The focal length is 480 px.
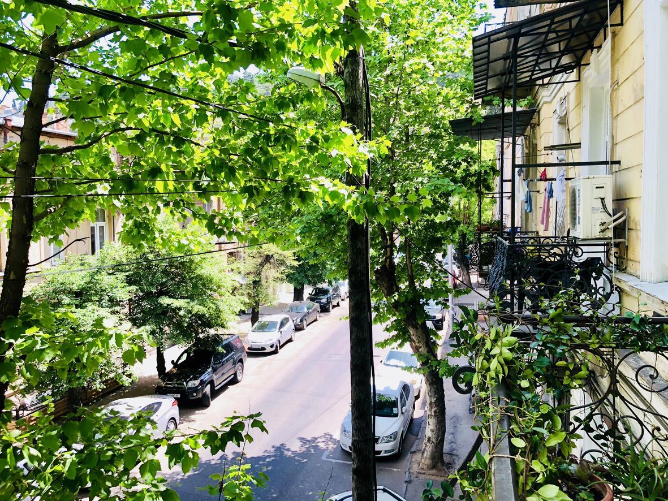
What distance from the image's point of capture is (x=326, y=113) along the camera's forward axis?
10757 mm

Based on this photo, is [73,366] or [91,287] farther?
[91,287]

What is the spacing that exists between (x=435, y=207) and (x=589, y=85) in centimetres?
390

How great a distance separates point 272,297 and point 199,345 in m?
7.15

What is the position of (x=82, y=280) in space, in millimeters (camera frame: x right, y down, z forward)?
(-6955, 820, 13354)

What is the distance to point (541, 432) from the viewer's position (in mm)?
2450

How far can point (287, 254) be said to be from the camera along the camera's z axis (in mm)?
22470

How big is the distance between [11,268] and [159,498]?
2.22 meters

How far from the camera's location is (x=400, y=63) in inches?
414

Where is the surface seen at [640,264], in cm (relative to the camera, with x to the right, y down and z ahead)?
(323, 15, 509)

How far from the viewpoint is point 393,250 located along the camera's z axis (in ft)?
38.2

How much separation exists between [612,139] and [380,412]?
9487 millimetres

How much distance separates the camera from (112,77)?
10.5 feet

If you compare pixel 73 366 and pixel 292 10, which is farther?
pixel 73 366

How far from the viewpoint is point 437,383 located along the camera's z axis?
37.7 feet

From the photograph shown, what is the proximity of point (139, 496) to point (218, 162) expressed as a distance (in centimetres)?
283

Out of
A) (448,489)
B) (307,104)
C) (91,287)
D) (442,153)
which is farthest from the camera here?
(91,287)

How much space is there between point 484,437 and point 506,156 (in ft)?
78.5

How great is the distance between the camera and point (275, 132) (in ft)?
15.7

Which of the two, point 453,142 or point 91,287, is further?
point 91,287

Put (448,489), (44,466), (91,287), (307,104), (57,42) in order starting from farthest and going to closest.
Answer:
(91,287) > (307,104) > (57,42) > (44,466) > (448,489)

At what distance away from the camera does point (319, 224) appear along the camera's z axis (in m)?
9.78

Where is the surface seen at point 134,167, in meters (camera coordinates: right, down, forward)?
(-2.23, -0.93, 5.41)
